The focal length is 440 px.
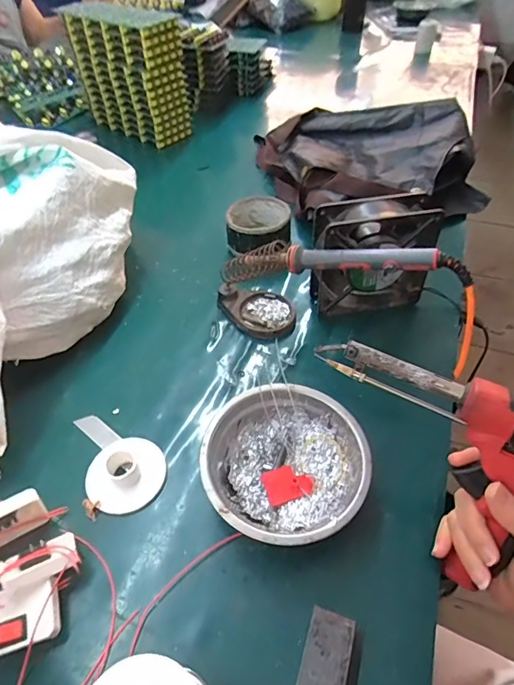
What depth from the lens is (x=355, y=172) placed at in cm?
68.3

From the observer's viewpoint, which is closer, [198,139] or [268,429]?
[268,429]

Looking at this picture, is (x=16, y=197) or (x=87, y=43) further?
(x=87, y=43)

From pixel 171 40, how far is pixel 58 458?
2.427 feet

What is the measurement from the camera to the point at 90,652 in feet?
0.96

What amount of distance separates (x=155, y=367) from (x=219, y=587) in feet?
0.72

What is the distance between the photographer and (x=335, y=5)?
1.53 m

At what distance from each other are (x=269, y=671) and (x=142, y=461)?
0.586 feet

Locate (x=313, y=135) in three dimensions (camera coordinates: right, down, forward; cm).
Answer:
(9.8, -36.2, 76.7)

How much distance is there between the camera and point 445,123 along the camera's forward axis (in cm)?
66.6

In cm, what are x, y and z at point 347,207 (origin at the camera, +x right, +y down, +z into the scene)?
(9.0, -13.4, 43.5)

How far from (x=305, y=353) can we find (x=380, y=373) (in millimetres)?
141

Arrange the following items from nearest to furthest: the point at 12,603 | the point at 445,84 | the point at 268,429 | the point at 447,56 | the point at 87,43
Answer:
the point at 12,603 < the point at 268,429 < the point at 87,43 < the point at 445,84 < the point at 447,56

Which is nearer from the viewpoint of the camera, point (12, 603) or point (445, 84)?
point (12, 603)

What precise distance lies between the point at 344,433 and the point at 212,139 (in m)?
0.78

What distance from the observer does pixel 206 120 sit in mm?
917

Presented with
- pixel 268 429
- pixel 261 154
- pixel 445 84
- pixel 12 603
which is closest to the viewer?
pixel 12 603

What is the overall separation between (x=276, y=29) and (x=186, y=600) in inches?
67.76

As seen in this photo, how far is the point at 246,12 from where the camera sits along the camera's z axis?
4.840 feet

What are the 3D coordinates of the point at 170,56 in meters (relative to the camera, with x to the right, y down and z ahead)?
(-0.153, -0.508, 0.779)

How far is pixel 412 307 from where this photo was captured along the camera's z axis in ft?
1.65

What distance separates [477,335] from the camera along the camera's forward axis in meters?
0.58

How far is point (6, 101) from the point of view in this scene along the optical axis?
3.219ft
